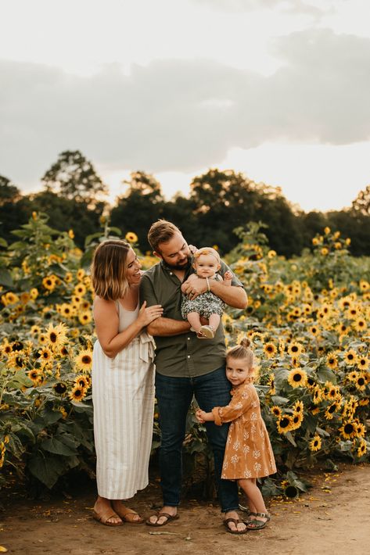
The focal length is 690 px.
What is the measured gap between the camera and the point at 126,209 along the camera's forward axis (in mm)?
42719

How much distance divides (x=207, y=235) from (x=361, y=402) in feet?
118

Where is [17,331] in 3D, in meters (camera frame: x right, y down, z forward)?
(-1.78, 0.57, 7.35)

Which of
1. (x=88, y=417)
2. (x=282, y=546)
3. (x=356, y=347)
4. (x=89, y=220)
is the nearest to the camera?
(x=282, y=546)

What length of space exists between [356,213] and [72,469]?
158ft

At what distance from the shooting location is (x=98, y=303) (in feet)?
13.3

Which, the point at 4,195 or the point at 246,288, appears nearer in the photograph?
the point at 246,288

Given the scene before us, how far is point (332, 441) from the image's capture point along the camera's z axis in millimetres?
5477

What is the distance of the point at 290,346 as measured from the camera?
5246mm

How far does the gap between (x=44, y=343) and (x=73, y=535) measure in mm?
1582

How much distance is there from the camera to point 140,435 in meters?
4.26

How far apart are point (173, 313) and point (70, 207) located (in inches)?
1570

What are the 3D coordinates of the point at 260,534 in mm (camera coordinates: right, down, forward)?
(433, 1483, 3984)

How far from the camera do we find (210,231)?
4188cm

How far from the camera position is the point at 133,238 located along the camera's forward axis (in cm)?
837

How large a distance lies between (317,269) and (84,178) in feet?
127

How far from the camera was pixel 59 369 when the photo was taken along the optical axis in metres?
4.66

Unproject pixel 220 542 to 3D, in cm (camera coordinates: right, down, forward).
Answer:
(20, 149, 387)

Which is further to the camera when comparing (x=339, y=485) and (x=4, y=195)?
(x=4, y=195)

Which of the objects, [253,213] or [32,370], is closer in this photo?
[32,370]

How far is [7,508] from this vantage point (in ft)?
14.5

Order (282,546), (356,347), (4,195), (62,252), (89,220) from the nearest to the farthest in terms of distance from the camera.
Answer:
(282,546)
(356,347)
(62,252)
(4,195)
(89,220)

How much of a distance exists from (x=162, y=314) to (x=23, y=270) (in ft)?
16.7
